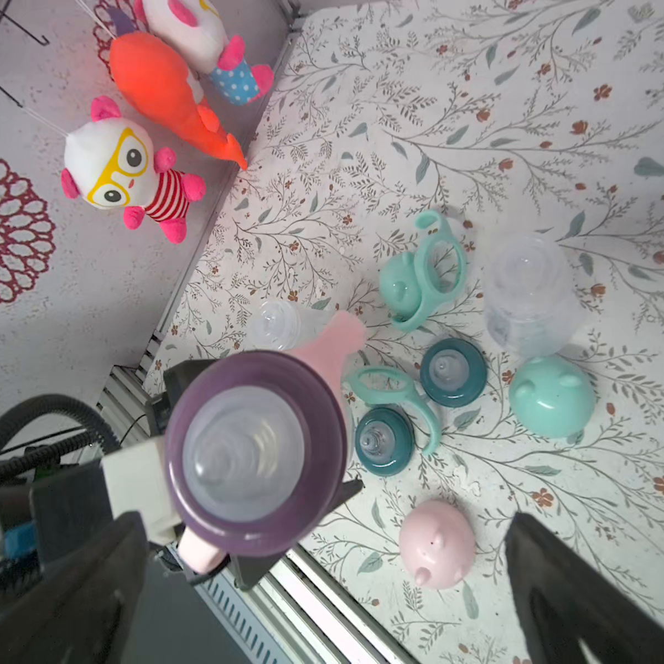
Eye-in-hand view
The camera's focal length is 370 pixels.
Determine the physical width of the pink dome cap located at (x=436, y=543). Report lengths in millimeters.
Roughly 71 millimeters
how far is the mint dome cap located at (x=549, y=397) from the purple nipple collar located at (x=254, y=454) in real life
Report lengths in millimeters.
Roughly 285 millimeters
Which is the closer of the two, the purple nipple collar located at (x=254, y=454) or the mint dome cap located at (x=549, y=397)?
The purple nipple collar
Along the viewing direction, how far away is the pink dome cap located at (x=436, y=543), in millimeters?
Roughly 322 millimeters
